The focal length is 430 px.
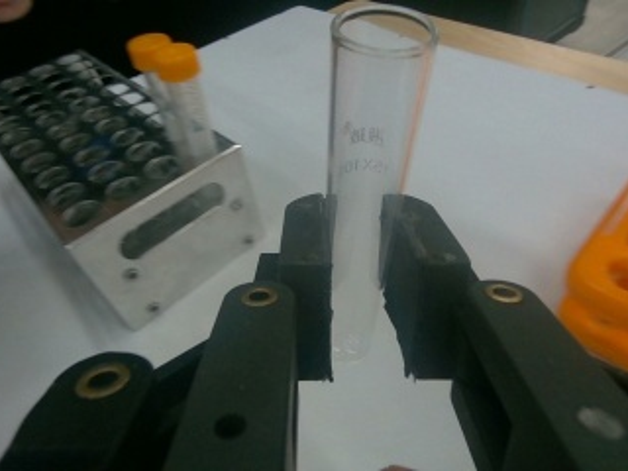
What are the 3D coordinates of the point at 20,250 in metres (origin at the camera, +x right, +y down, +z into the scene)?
(-0.215, 0.011, 0.316)

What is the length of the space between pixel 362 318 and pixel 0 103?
13.80 inches

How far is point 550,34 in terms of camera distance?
5.342 ft

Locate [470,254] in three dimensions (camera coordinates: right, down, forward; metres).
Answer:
(0.094, 0.011, 0.253)

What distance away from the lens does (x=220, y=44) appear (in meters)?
0.529

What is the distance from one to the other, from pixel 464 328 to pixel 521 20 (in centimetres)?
165.0

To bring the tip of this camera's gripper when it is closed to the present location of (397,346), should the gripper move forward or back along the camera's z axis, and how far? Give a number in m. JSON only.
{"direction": "forward", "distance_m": 0.106}

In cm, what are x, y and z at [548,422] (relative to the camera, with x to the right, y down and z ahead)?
(2.7, 2.2, 4.9)

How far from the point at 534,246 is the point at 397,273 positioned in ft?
0.638

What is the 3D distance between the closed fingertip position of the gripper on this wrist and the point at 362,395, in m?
0.114

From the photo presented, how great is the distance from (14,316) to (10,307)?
10mm

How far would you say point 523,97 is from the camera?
35.9 centimetres

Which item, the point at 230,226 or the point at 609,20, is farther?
the point at 609,20

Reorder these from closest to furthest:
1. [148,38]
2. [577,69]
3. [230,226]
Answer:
[148,38], [230,226], [577,69]

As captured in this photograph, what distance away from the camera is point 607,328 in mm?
179

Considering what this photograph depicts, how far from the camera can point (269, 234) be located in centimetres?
28.9

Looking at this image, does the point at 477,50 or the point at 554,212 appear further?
the point at 477,50

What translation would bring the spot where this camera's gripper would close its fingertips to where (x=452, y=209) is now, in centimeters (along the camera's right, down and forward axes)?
(8.0, -2.6, 16.8)

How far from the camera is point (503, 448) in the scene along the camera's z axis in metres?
0.064

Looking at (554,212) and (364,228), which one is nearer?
(364,228)

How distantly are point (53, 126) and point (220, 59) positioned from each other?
0.259 meters

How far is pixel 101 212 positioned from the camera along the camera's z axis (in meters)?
0.213

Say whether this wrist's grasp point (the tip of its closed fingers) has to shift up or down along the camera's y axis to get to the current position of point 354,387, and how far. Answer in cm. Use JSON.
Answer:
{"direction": "down", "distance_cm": 6.6}

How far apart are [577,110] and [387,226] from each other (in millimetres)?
333

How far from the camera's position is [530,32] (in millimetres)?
1487

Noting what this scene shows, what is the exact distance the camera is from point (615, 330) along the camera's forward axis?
17.7 cm

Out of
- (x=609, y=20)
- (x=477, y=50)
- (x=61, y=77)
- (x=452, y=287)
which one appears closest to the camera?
(x=452, y=287)
